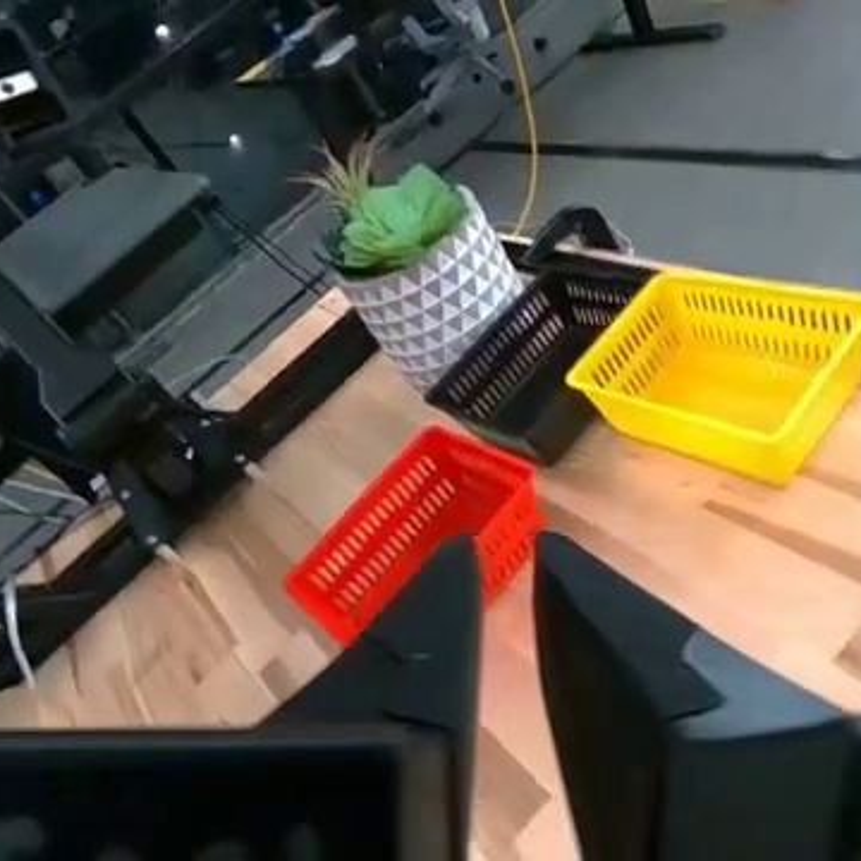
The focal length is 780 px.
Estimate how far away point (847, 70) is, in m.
2.504
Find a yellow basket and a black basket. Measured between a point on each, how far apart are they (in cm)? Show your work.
Yellow basket: pixel (721, 369), depth ≈ 53.1 cm
Black basket: pixel (503, 393), depth ≈ 62.5 cm
Offset across the image ≈ 14.1 cm
Depth offset = 62.5 − 53.1 = 9.4 cm
Distance = √(offset across the image² + depth offset²) = √(14.1² + 9.4²) = 16.9 cm
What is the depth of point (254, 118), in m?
3.574
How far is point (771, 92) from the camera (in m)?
2.640
